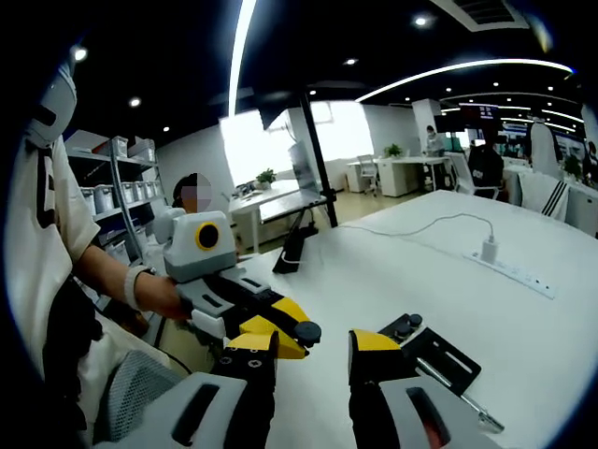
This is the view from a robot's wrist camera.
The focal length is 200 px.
Comparing how far the surface at (275, 104) and the stopper at (306, 332) are from the camera, the nearer is the stopper at (306, 332).
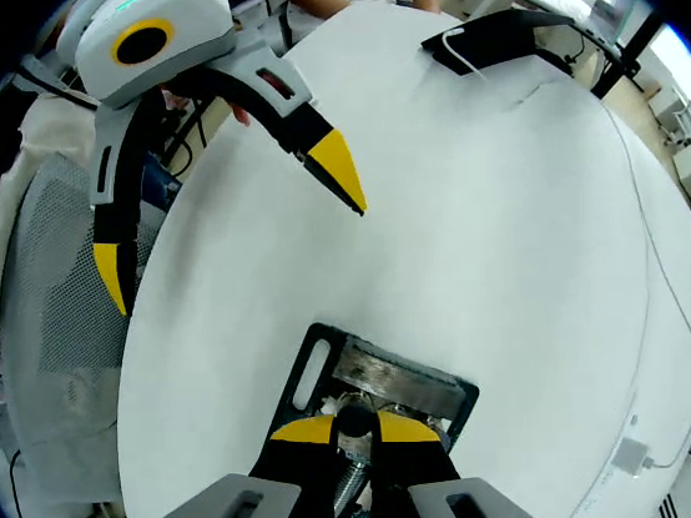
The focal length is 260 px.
Comparing how far the small black rubber stopper at (354, 416) and the dark grey metal vise at (368, 368) are from the camera, the nearer is the small black rubber stopper.
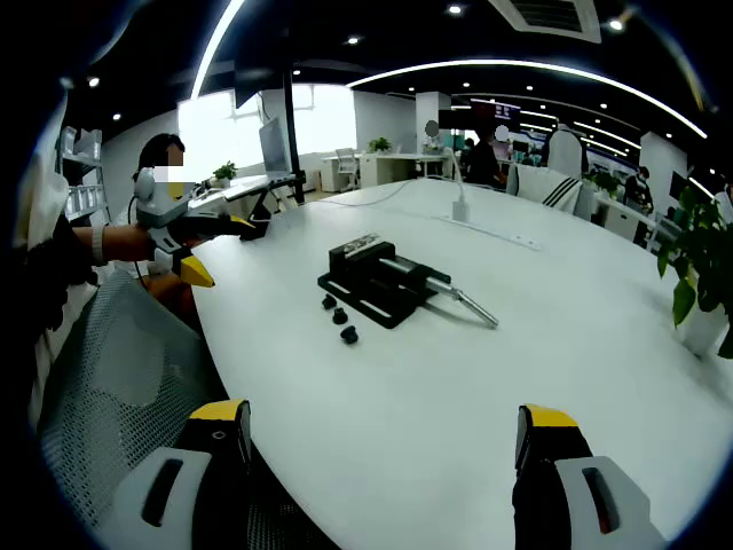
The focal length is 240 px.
Comparing how far the surface at (393, 188) and the surface at (302, 361) are from the camera, the nearer is the surface at (302, 361).
